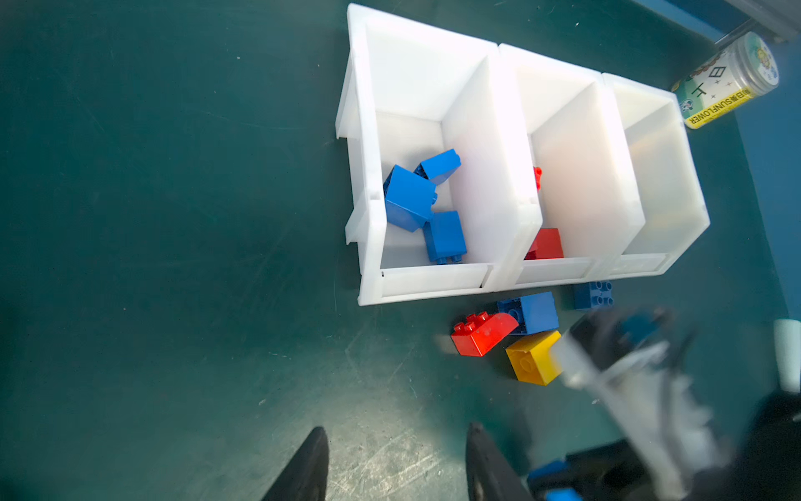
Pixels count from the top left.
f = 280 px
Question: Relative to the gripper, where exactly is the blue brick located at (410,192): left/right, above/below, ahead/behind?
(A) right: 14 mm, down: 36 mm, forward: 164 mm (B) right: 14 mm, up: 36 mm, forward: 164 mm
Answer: (B)

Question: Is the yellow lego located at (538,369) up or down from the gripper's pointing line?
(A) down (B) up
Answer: (A)

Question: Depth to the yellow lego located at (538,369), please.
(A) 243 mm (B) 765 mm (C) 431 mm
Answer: (A)

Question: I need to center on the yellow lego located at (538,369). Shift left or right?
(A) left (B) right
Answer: (B)

